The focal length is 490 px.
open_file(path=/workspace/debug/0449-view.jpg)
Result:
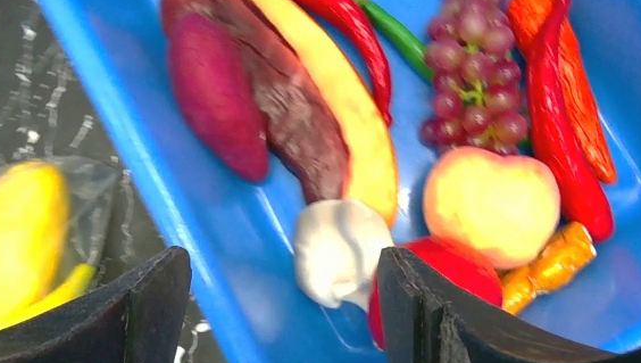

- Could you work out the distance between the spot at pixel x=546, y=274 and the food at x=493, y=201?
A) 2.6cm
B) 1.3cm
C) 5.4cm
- C
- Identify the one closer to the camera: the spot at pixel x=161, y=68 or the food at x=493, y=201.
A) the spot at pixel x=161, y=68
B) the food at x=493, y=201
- B
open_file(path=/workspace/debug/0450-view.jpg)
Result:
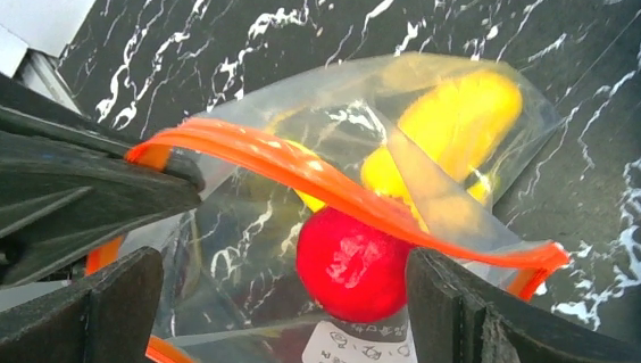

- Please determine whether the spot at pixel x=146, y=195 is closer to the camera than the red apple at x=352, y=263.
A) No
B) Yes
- B
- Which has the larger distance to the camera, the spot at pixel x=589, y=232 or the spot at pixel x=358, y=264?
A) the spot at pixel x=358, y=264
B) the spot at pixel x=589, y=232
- B
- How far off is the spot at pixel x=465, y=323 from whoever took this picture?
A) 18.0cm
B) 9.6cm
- B
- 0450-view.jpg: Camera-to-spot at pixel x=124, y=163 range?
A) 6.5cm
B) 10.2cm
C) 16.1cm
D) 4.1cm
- C
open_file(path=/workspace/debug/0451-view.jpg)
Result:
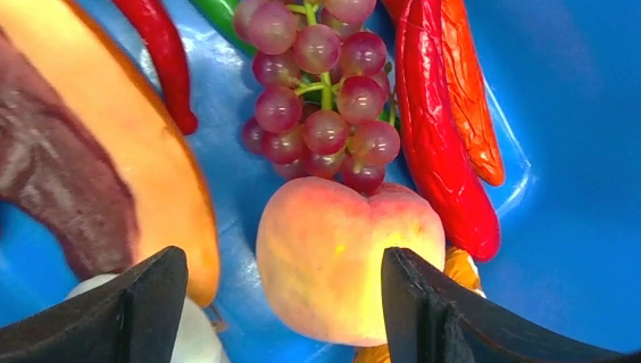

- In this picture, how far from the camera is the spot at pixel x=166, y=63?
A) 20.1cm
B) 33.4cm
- A
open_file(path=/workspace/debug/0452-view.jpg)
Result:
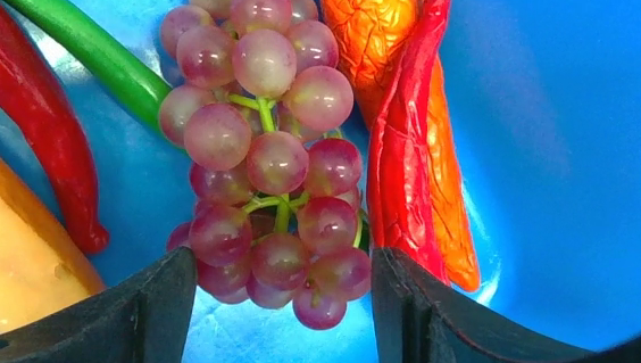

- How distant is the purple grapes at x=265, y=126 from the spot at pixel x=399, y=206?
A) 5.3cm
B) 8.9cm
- A
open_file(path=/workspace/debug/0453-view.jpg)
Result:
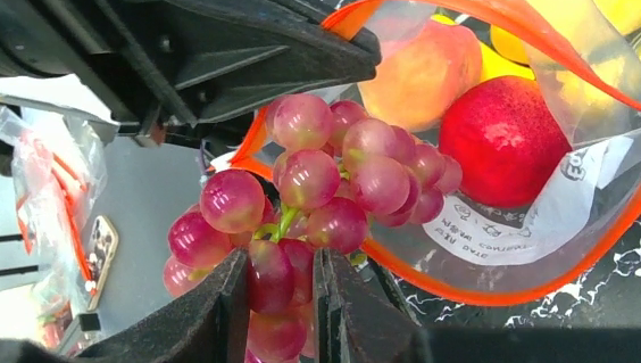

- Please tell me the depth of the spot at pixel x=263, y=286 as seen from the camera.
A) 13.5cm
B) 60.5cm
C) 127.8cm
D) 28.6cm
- A
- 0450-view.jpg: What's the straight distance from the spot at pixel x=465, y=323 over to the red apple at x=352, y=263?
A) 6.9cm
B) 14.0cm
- B
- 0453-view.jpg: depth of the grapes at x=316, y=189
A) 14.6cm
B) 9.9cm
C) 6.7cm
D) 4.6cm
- A
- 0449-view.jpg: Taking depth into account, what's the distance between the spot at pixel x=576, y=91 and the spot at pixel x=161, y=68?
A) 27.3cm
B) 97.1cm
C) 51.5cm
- A
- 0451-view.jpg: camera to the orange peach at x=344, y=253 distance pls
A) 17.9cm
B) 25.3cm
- A
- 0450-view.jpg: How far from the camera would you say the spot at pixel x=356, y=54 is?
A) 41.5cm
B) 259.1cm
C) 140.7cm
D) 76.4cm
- A
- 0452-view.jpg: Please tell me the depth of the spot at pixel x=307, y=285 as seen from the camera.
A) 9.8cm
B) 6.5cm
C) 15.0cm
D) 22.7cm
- C
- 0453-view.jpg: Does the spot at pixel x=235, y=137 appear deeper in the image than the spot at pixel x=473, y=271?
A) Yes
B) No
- A
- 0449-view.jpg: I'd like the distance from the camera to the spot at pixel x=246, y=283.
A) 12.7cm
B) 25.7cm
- B
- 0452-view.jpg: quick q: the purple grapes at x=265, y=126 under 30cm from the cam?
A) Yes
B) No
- A
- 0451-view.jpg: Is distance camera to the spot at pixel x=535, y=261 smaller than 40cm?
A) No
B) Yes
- B
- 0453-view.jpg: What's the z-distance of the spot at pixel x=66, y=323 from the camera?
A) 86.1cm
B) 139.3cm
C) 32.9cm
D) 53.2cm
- A
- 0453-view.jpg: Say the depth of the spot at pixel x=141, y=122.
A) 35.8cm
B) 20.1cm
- B
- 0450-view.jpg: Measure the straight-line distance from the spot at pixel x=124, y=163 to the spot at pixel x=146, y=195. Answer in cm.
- 1.3cm
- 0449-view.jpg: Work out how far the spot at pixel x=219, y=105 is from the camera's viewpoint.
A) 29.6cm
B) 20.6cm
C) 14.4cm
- A
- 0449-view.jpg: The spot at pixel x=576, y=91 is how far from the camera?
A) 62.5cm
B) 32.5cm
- B
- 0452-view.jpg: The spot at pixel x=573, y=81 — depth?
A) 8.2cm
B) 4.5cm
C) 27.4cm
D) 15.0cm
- D
